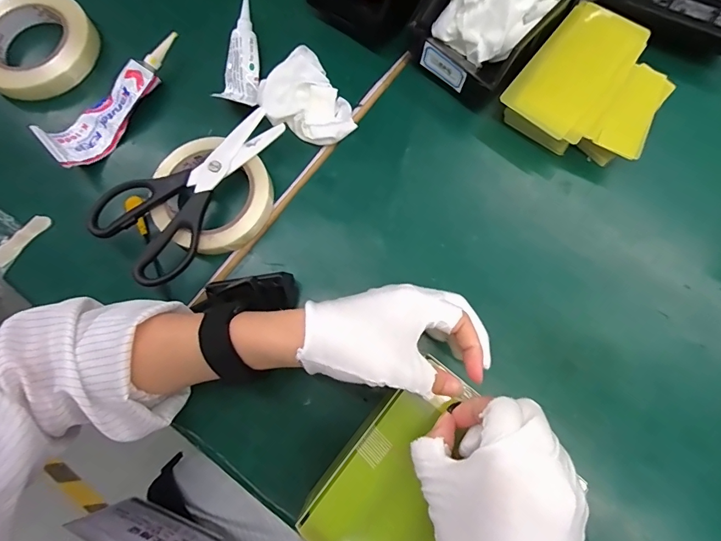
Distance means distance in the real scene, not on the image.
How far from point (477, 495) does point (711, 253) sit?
0.351 metres

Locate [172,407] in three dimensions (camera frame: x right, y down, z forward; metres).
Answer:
(-0.151, 0.110, 0.335)

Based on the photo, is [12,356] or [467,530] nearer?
[467,530]

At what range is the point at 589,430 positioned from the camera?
0.347 meters

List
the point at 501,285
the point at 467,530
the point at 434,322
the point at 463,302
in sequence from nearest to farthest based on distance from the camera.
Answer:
the point at 467,530, the point at 434,322, the point at 463,302, the point at 501,285

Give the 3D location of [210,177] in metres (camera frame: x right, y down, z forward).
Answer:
(-0.138, -0.086, 0.377)

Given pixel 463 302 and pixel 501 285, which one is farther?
pixel 501 285

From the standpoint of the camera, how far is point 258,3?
17.14 inches

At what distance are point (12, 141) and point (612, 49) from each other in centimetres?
62.2

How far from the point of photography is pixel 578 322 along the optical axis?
0.362 m

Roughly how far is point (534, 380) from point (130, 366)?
320mm

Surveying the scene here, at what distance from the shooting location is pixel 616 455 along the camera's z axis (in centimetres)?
34.4

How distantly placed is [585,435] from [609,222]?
198 mm

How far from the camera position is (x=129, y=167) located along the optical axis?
0.415 meters

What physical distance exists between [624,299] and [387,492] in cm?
27.4

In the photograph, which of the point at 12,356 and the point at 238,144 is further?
the point at 238,144

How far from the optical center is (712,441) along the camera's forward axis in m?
0.348

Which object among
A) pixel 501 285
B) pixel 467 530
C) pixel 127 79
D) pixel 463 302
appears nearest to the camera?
pixel 467 530

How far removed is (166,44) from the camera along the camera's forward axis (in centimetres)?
42.4

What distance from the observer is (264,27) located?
1.427 ft

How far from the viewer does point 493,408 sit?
23.7 cm

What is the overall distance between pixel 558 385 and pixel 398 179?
23.9cm

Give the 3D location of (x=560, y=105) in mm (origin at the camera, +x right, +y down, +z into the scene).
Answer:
(191, -157, 376)
